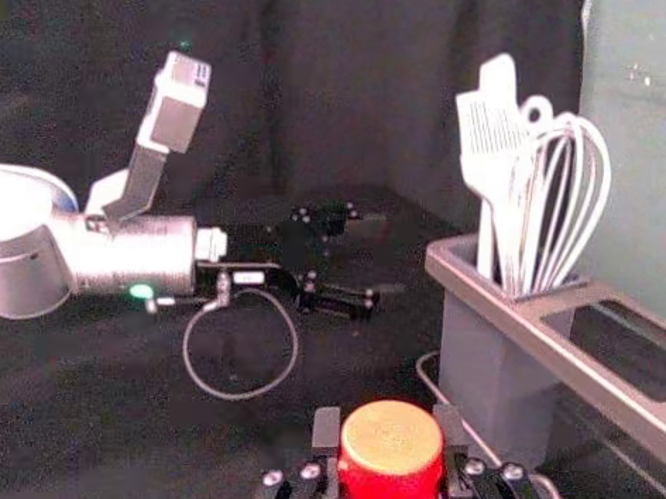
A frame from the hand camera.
Question: Depth to point column 179, row 229, please.
Answer: 39.3 cm.

Question: Which is the closer of the two, point column 337, row 393 or point column 560, row 88?
Answer: Point column 337, row 393.

Question: Point column 136, row 250 — depth?
Answer: 38.0 cm.

